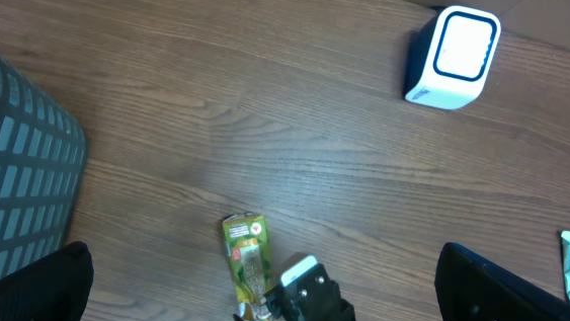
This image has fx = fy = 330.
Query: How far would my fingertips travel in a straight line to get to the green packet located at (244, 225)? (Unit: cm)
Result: about 33 cm
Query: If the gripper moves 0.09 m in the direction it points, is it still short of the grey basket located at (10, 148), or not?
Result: yes
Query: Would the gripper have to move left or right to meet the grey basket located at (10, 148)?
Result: left
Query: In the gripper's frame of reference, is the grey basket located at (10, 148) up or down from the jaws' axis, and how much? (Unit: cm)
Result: 4 cm down
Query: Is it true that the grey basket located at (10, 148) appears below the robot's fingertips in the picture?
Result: no
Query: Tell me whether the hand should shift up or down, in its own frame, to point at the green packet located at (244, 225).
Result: down
